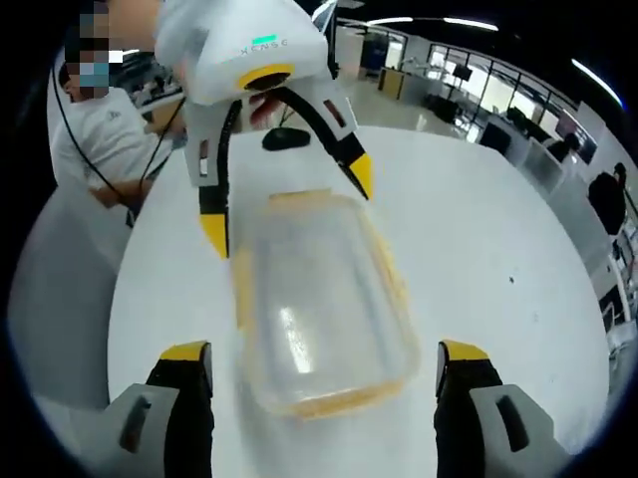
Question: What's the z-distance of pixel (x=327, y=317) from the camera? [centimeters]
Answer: It's about 20.2 cm away.

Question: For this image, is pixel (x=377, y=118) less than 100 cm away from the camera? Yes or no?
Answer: no

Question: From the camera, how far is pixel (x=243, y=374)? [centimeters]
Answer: The depth is 16.1 cm.

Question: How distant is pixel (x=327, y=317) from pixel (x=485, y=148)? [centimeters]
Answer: They're about 90.7 cm apart.

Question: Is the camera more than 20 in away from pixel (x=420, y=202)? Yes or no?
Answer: no

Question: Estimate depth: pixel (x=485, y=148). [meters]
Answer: The depth is 0.602 m.

